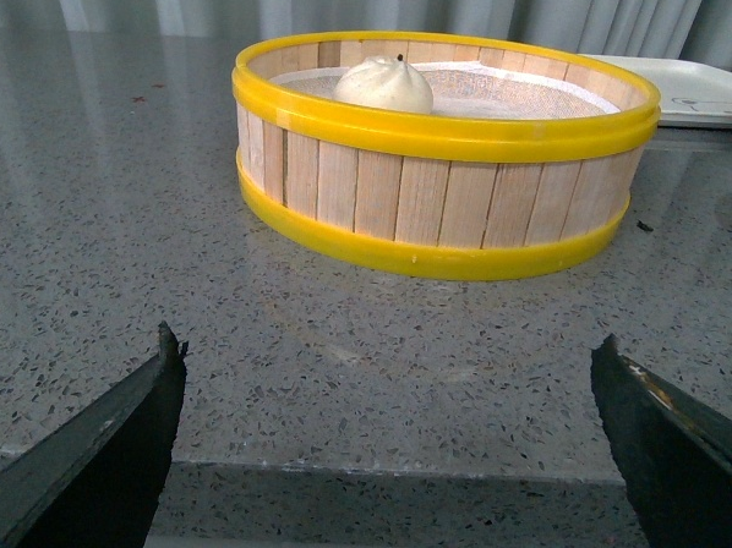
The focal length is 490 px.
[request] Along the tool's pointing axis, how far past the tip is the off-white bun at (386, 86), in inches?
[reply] The off-white bun at (386, 86): 7.7 in.
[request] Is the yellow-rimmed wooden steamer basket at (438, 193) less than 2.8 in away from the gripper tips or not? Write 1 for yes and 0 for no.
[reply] 0
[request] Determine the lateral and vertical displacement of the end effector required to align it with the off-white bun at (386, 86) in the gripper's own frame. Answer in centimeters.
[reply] Move 1.6 cm to the right and 2.0 cm up.
